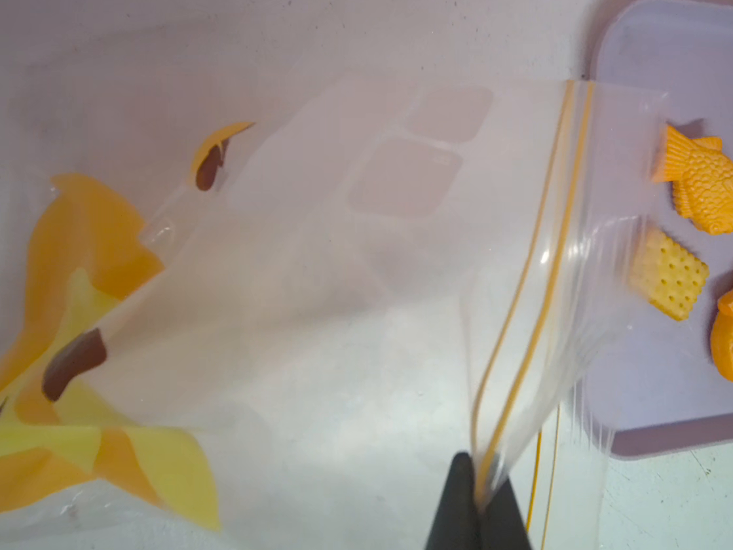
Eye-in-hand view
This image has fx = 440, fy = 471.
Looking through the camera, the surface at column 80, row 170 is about 19.4 cm away.
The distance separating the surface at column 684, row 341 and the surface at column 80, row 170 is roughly 29.5 cm.
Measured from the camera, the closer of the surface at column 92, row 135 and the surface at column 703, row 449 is the surface at column 92, row 135.
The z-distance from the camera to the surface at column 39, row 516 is 22.0 cm.
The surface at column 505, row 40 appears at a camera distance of 18.7 cm.
